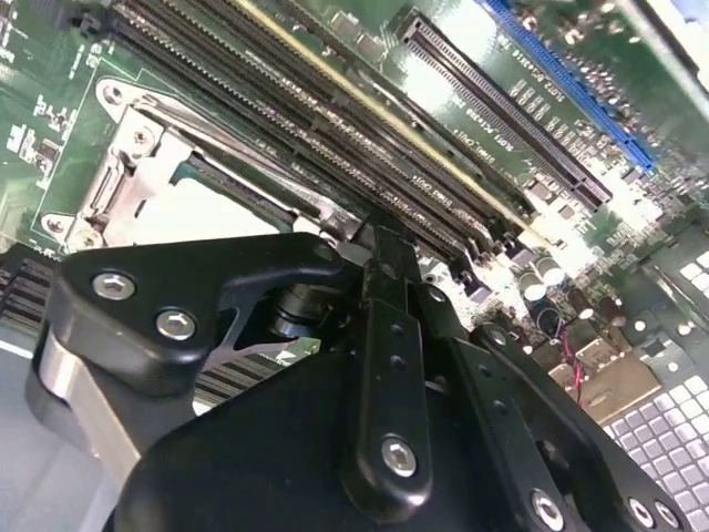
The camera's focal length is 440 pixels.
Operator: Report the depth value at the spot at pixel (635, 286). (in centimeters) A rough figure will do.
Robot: Depth: 18 centimeters.
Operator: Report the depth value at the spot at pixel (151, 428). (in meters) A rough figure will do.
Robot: 0.07 meters from the camera.
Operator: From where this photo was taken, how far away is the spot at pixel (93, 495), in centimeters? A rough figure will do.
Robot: 17 centimeters or so.
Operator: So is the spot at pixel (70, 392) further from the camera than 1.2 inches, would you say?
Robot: Yes.
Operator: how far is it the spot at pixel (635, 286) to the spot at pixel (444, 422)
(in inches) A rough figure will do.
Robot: About 6 inches, straight-line.
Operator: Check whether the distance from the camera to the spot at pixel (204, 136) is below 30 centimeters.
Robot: Yes.
